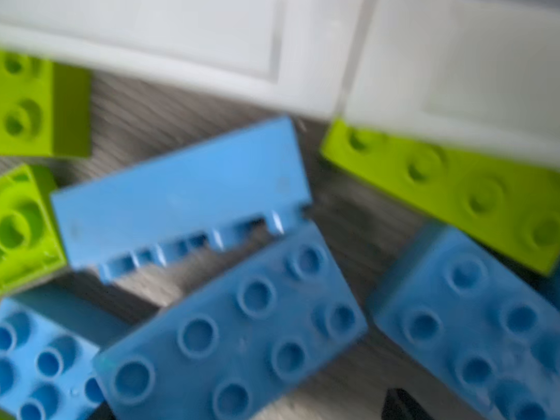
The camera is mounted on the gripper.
Sorting detections by x descending, would the blue lego at 138,217 come after or before an object sitting exactly at the image centre?
Answer:
after
If you covered the half of the photo that does show the blue brick at 463,314, which half would stay visible, right or left?
Answer:
left
If the gripper moves right in the camera's view, relative to the blue brick at 463,314 is it heading toward it or away from it?
Answer:
toward it
